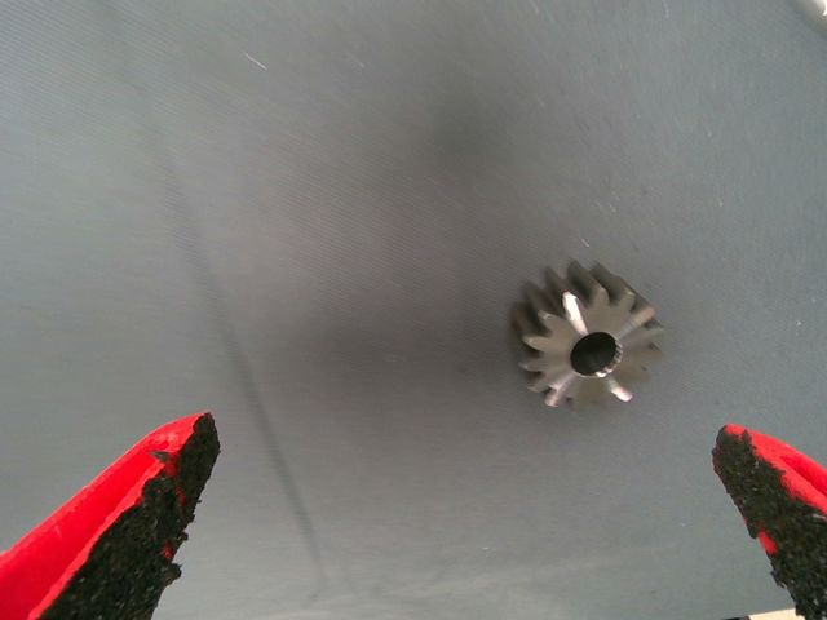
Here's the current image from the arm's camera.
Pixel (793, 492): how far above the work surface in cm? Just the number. 10.2
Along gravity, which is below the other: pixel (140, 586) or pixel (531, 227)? pixel (531, 227)
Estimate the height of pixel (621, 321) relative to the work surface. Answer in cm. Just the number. 2.8
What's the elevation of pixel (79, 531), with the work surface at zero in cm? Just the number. 10.6
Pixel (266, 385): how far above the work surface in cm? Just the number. 0.0
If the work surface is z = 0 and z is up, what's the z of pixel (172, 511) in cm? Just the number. 9.8
